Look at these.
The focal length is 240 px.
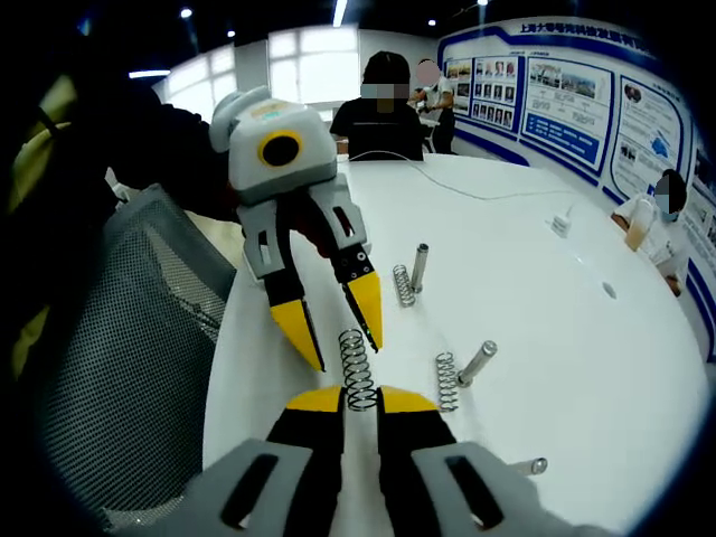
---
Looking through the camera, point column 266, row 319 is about 23.1 cm away.
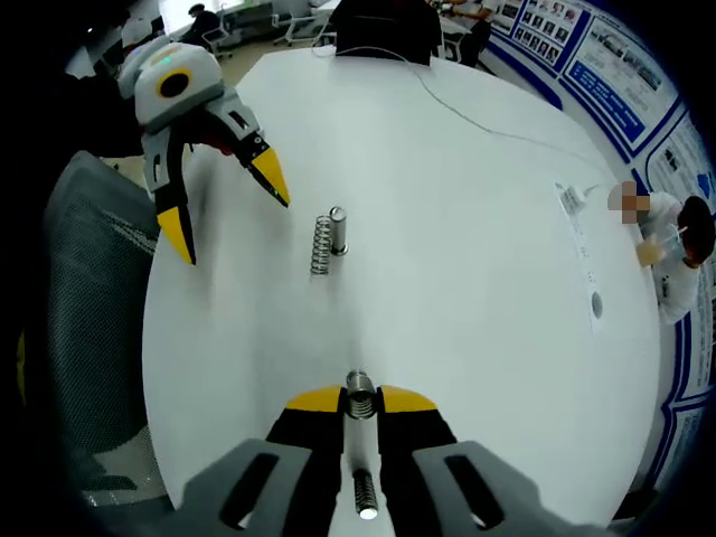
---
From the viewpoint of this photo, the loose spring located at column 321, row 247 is 20.4 cm away.
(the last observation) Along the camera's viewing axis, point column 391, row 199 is 23.3 cm out.
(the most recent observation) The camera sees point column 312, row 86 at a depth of 30.4 cm.
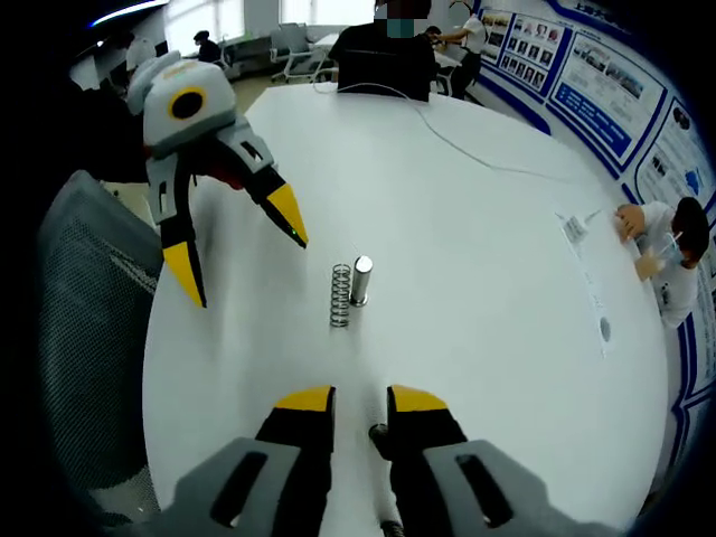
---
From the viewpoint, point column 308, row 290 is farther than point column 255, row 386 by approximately 4.3 cm.
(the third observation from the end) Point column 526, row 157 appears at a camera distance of 195.1 cm.
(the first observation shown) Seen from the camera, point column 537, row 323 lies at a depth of 21.4 cm.
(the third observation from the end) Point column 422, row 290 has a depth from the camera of 25.8 cm.
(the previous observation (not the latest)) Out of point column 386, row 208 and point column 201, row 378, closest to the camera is point column 201, row 378.
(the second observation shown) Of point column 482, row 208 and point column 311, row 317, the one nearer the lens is point column 311, row 317.
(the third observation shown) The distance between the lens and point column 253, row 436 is 13.8 cm.
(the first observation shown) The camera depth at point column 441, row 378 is 18.2 cm.
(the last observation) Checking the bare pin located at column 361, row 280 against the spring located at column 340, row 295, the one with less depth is the bare pin.
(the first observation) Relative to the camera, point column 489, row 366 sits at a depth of 18.5 cm.
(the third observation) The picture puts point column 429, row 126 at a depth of 37.5 cm.
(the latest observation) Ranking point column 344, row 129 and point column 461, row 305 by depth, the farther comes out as point column 344, row 129.
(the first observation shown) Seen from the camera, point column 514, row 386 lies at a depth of 16.7 cm.
